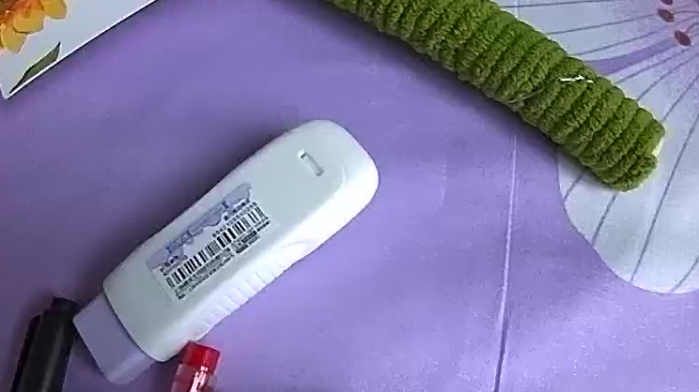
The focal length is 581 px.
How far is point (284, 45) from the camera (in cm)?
15.7
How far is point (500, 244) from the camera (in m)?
0.135
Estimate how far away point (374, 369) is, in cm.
13.0
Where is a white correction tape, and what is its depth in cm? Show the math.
Location: (232, 249)
Edges: (90, 356), (358, 142)
Span in the image = √((358 - 90)² + (356 - 142)²) = 343 px
Real span ≈ 7.9 cm
Depth = focal length · real span / span in the image = 581 · 7.9 / 343 = 13.4 cm
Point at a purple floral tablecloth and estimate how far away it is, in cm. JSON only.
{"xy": [503, 315], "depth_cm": 13.0}
